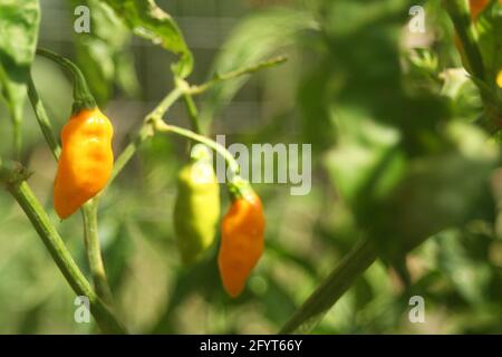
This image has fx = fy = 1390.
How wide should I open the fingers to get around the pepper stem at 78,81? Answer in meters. 0.005m
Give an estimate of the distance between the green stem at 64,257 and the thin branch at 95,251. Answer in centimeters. 2.3cm
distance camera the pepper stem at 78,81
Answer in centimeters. 58.0cm
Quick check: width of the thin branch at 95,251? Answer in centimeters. 0.6cm
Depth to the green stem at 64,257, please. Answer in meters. 0.556m
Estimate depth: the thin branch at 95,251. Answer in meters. 0.577m
